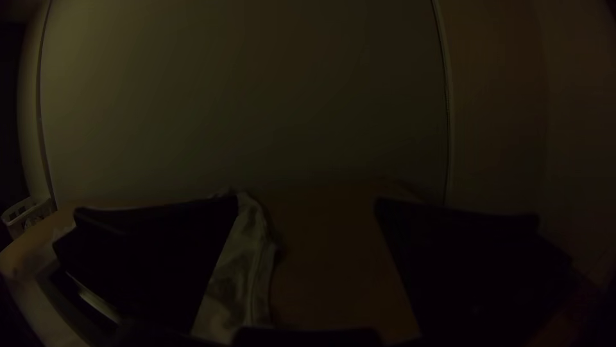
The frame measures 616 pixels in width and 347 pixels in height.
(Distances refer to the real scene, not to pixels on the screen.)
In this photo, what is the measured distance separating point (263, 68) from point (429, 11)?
1.936 feet

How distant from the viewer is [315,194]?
0.514m

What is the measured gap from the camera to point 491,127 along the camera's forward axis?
534 millimetres

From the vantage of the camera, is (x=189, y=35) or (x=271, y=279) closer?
(x=271, y=279)

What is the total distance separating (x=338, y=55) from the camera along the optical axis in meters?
0.563

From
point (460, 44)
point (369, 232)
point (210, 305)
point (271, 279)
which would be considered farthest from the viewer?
point (460, 44)

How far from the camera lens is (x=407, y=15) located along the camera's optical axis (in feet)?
1.833

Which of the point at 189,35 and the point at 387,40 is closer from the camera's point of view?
the point at 189,35

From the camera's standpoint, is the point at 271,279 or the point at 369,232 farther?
the point at 369,232

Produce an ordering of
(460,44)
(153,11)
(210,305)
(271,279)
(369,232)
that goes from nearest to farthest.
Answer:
(210,305), (271,279), (369,232), (153,11), (460,44)

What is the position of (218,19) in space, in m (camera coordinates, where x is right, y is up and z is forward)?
(-0.246, 0.354, 0.506)

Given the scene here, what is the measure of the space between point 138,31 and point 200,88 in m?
0.328

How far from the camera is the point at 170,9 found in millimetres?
477

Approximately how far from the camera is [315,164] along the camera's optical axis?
0.607 m

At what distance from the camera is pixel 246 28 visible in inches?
20.51

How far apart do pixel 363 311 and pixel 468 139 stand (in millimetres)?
684

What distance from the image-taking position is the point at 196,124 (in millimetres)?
552

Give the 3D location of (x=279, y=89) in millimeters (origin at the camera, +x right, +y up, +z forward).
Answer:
(-72, 149, 563)

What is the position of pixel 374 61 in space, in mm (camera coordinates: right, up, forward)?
(192, 243, 576)

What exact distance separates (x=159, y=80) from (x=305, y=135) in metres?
0.460

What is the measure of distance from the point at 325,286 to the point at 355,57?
0.551 m

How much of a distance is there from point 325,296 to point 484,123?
2.323 feet

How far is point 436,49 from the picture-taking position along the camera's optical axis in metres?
0.590
